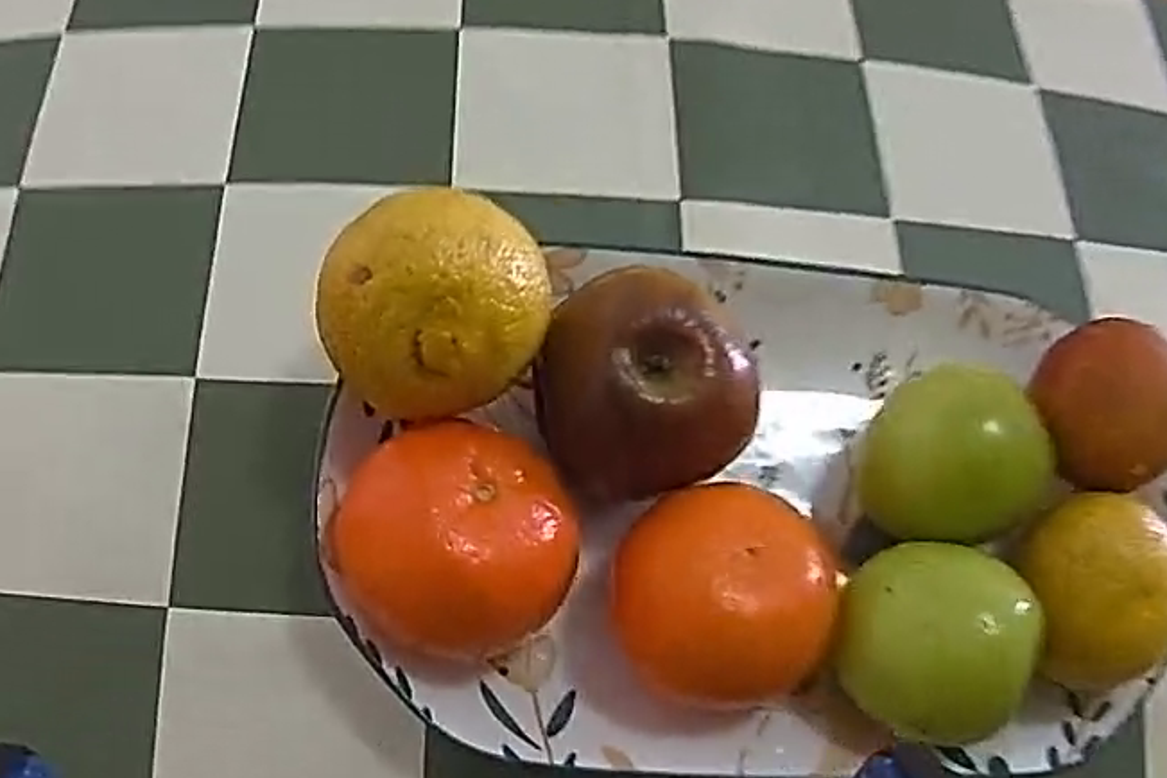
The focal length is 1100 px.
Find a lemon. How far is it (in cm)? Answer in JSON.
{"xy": [434, 285], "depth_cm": 26.6}
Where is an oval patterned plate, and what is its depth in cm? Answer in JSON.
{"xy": [832, 341], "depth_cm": 33.3}
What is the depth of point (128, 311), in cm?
35.4
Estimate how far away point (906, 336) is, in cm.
33.1
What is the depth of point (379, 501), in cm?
27.3
